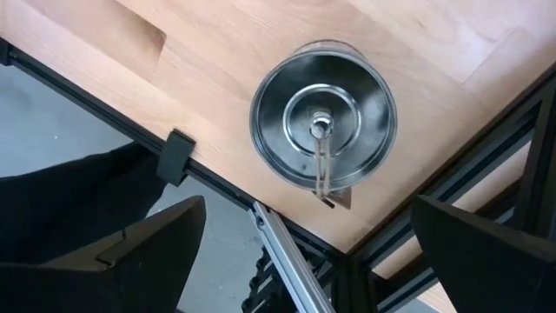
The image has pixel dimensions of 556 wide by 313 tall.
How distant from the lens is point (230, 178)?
0.908 feet

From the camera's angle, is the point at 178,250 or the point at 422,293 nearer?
the point at 178,250

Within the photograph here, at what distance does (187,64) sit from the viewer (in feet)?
0.77

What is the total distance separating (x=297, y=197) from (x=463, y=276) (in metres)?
0.20

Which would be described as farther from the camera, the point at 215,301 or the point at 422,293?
the point at 215,301

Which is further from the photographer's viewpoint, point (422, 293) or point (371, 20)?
point (422, 293)

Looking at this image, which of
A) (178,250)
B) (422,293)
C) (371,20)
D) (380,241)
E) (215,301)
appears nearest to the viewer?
(178,250)

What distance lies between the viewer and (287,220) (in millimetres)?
286

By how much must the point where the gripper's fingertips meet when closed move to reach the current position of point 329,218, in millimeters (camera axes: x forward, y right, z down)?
(167, 38, 42)

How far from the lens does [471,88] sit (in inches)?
8.01

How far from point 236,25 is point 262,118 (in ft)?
0.35

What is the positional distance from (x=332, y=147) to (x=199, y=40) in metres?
0.15

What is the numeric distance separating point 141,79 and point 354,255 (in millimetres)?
261

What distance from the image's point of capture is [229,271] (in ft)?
4.92

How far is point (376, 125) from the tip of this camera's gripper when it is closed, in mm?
57

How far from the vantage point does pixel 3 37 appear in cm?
25.5

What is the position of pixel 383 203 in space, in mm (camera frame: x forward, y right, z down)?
(258, 95, 42)

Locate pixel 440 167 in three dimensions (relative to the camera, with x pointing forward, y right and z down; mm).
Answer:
(232, 134, 8)

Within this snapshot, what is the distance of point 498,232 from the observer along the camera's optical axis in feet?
0.23

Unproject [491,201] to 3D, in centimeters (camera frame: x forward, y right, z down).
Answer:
(23.0, 17.5, 3.6)

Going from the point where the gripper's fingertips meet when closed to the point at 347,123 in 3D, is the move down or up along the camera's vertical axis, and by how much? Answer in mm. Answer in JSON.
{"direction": "up", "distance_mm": 35}

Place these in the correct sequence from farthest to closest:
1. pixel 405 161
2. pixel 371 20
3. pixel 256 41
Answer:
pixel 405 161, pixel 256 41, pixel 371 20

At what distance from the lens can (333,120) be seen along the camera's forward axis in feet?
0.46

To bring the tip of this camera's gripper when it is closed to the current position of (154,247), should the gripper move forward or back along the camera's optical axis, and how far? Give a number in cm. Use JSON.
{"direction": "back", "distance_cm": 3.7}

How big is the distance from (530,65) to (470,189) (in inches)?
3.88

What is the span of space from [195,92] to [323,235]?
185 mm

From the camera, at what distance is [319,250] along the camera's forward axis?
11.49 inches
